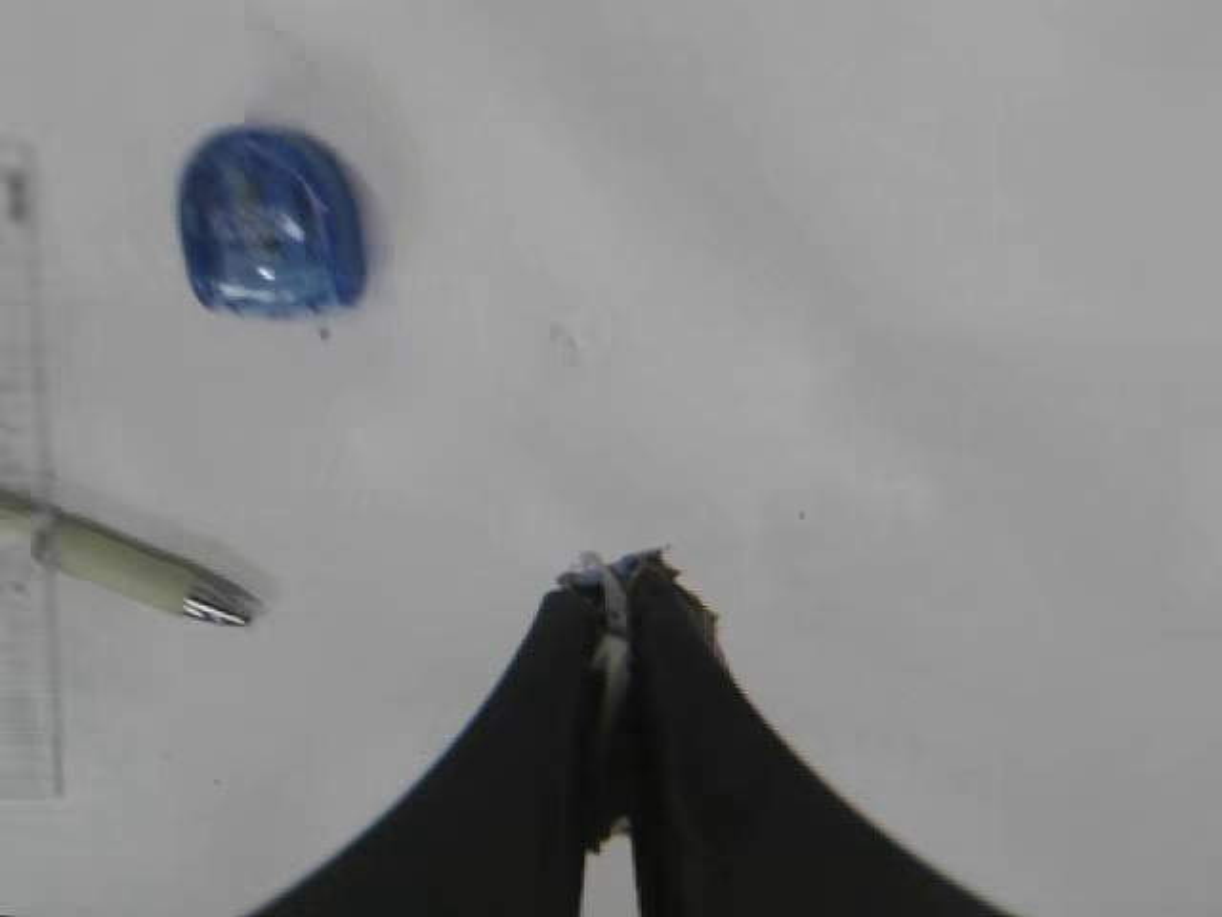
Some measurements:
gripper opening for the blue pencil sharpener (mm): 37
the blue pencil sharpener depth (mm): 204
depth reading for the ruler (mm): 252
